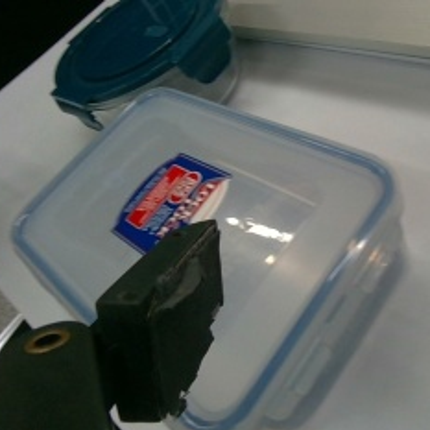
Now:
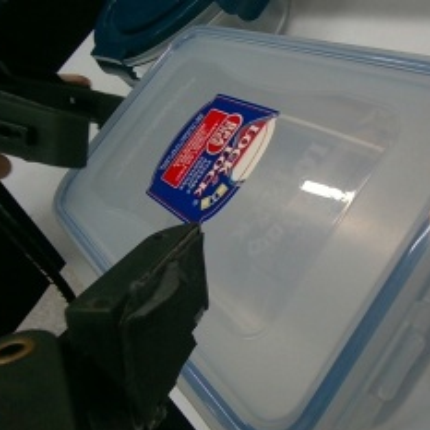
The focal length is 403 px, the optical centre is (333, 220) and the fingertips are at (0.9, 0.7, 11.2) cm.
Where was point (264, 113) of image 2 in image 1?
[219, 174]
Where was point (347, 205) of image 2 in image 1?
[285, 247]
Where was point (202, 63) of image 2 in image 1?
[165, 123]
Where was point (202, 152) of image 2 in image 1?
[164, 201]
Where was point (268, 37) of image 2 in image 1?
[226, 111]
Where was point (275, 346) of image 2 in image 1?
[220, 357]
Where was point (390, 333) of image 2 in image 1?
[305, 345]
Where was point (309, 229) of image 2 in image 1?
[253, 265]
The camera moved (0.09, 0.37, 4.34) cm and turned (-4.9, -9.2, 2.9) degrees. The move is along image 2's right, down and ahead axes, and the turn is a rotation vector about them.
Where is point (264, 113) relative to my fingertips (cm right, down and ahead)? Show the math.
Same point in image 1: (219, 174)
Lens distortion: small
With the camera's turn undone = (219, 174) rotated by (4.9, 9.2, -2.9) degrees = (282, 145)
Parallax in y = 145 - 113 = 32 px
Pixels from centre = 145 - 220 = -75 px
Depth = (focal length * move down - pixels from centre * move ahead) / parallax = (403 * 0.37 - (-75) * 4.34) / 32 = (149.11 - (-325.5)) / 32 = 474.61 / 32 = 14.8 cm
Right of the camera = (x - centre x) * depth / focal length = (264 - 333) * 14.8 / 403 = -2.5 cm
Down from the camera = (y - centre y) * depth / focal length = (113 - 220) * 14.8 / 403 = -3.9 cm
From the fingertips = (right, down, depth) - fingertips = (-2.5, -3.9, 14.8) - (0.9, 0.7, 11.2) = (-3.4, -4.6, 3.6) cm
Would closing now pinch that exact spot? no
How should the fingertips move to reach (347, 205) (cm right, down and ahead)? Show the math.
Same point in image 1: (285, 247)
Lens distortion: small
With the camera's turn undone = (285, 247) rotated by (4.9, 9.2, -2.9) degrees = (351, 213)
Parallax in y = 213 - 205 = 8 px, too small to triangulate
Depth ≈ 11.3 cm
Right of the camera = (x - centre x) * depth / focal length = (347 - 333) * 11.3 / 403 = 0.4 cm
Down from the camera = (y - centre y) * depth / focal length = (205 - 220) * 11.3 / 403 = -0.4 cm
From the fingertips = (right, down, depth) - fingertips = (0.4, -0.4, 11.3) - (0.9, 0.7, 11.2) = (-0.5, -1.1, 0.1) cm
Would closing now pinch that exact spot? maybe
